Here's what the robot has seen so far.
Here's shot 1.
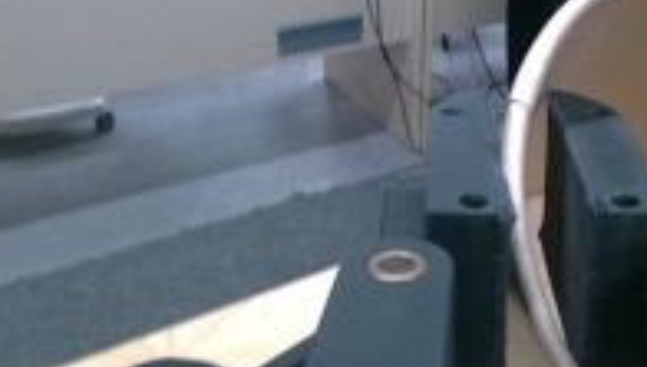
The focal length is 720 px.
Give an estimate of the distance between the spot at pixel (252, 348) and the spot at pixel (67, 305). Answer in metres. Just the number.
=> 1.05
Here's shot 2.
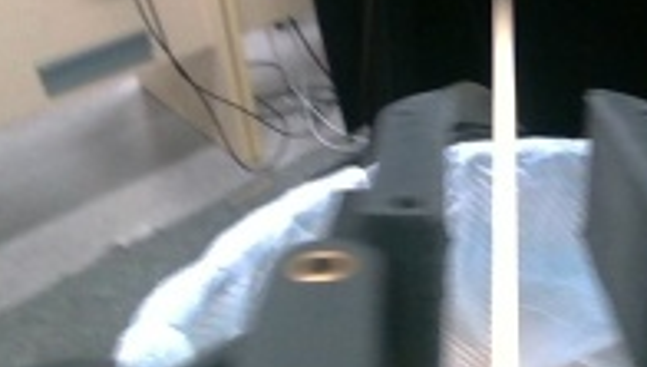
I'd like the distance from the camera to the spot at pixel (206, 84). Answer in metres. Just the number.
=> 1.62
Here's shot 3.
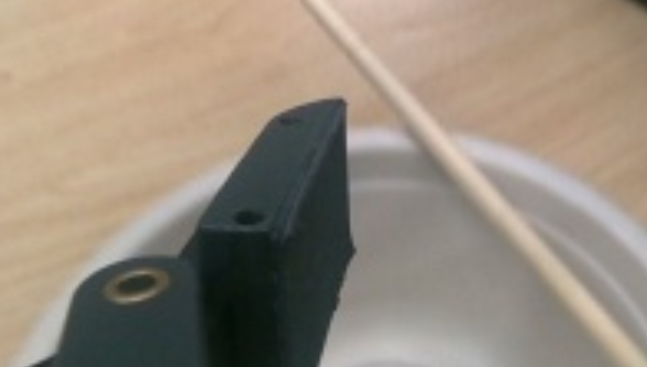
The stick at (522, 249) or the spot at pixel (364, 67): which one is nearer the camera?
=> stick at (522, 249)
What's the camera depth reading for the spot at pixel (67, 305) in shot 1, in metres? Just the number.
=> 1.48
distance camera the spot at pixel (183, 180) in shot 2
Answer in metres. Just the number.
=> 1.76
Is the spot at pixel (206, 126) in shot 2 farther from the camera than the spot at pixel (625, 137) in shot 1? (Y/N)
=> Y
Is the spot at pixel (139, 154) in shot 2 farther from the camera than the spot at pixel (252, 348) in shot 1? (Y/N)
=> Y
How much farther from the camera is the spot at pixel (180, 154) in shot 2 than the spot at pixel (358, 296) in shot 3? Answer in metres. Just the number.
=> 1.67
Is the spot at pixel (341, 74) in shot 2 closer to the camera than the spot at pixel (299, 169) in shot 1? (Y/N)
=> Y
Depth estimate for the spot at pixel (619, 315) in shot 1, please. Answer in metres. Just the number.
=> 0.08
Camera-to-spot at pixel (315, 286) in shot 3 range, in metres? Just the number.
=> 0.08
